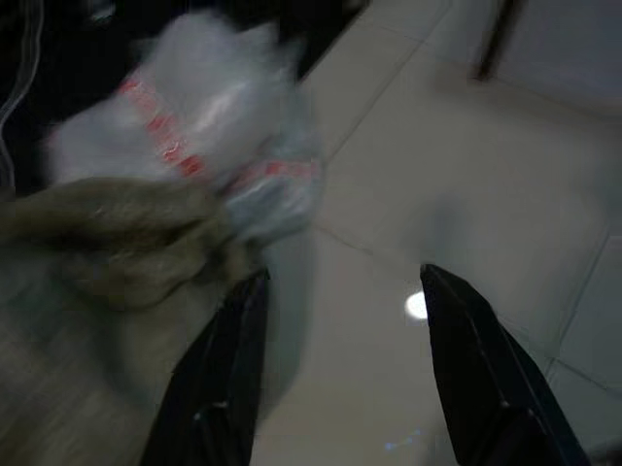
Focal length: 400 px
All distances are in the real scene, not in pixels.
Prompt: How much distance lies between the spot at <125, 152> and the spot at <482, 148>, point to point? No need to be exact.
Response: I get 717 mm.

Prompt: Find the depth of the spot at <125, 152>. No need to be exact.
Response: Its depth is about 631 mm.

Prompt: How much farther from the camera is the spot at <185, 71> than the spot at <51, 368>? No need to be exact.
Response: The spot at <185, 71> is 296 mm farther back.

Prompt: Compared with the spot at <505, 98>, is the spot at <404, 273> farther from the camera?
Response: no

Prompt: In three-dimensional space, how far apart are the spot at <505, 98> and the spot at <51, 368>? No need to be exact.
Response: Just about 983 mm.

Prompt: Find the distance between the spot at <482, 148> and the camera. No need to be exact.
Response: 874 mm from the camera.

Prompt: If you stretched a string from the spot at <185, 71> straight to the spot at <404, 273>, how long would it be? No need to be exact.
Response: 537 mm or so.

